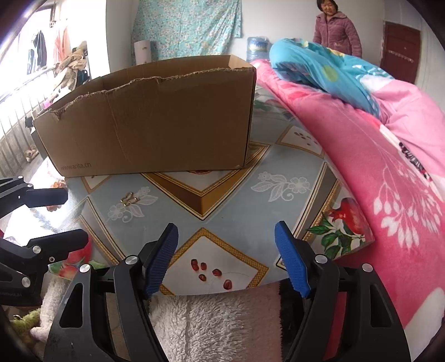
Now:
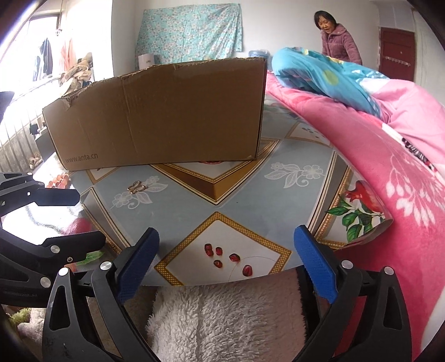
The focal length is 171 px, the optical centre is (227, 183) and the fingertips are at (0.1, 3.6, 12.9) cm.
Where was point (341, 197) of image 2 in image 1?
[324, 215]
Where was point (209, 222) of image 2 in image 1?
[196, 237]
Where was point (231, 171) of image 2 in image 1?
[219, 182]
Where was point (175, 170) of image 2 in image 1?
[165, 181]
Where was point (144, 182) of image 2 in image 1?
[136, 193]
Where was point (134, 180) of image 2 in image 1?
[127, 191]
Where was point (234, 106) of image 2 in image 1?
[221, 119]
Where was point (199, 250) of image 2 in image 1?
[186, 264]
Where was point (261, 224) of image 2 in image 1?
[243, 240]
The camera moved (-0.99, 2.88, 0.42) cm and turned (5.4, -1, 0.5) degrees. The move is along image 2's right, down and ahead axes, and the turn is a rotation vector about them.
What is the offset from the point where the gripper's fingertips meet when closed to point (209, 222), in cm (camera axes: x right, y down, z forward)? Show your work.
In image 1: (196, 237)
Lens distortion: too large to triangulate
Depth by eye ≈ 13.0 cm
Right of the camera = (x − centre x) × depth / focal length = (209 − 227) × 13.0 / 171 = -1.4 cm
Down from the camera = (y − centre y) × depth / focal length = (222 − 183) × 13.0 / 171 = 3.0 cm
From the fingertips = (right, down, depth) − fingertips = (-1.4, 3.0, 13.0) − (0.1, 3.6, 12.9) = (-1.5, -0.6, 0.1) cm
Between the fingers? yes
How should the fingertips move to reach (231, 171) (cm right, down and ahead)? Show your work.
In image 1: (219, 182)
Lens distortion: small
Corrected for the turn = (219, 182) rotated by (-5.4, 1, -0.5) degrees = (222, 198)
Disparity in y = 198 − 171 = 27 px
Pixels from centre = 198 − 183 = 15 px
Depth = (focal length × move down − pixels from centre × move ahead) / disparity = (171 × 2.88 − 15 × 0.42) / 27 = (492.48 − 6.3) / 27 = 486.18 / 27 = 18.0 cm
Right of the camera = (x − centre x) × depth / focal length = (231 − 227) × 18.0 / 171 = 0.4 cm
Down from the camera = (y − centre y) × depth / focal length = (171 − 183) × 18.0 / 171 = -1.3 cm
From the fingertips = (right, down, depth) − fingertips = (0.4, -1.3, 18.0) − (0.1, 3.6, 12.9) = (0.3, -4.9, 5.1) cm
Between the fingers? no
